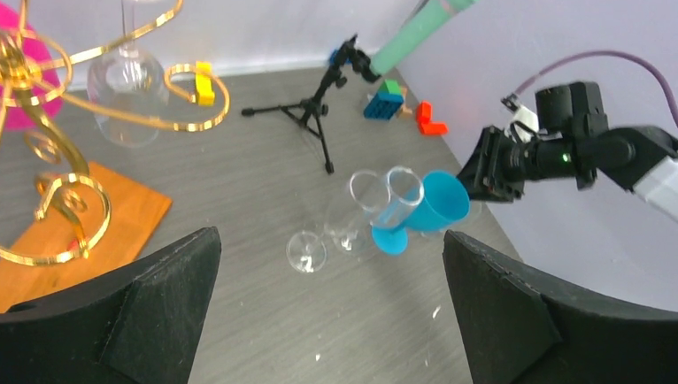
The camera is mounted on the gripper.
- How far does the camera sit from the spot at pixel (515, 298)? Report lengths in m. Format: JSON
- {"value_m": 0.090}
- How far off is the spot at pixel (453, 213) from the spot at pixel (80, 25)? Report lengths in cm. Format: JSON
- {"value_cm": 60.0}
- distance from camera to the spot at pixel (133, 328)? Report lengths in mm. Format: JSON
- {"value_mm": 86}
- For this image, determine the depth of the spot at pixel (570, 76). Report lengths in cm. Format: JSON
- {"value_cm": 69.2}
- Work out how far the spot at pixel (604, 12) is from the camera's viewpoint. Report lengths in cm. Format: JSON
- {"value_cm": 62.8}
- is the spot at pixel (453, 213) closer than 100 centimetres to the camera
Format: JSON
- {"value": true}
